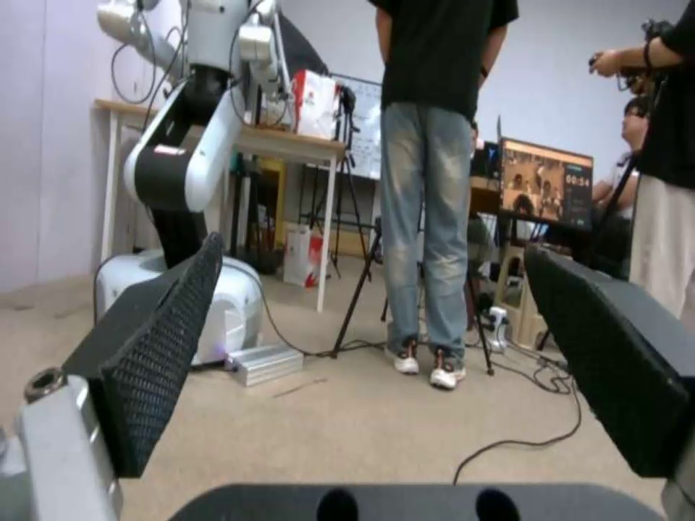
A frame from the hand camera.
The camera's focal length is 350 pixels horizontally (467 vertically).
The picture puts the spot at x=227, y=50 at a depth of 4 feet.
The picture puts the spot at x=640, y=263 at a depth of 4 feet.
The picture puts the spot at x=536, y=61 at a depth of 13 feet.
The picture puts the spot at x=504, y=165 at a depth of 6 feet.
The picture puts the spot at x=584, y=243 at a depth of 6 feet.
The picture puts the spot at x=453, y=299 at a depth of 4 feet.
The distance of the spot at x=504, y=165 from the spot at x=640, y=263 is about 3 feet.
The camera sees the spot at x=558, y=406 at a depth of 4 feet.
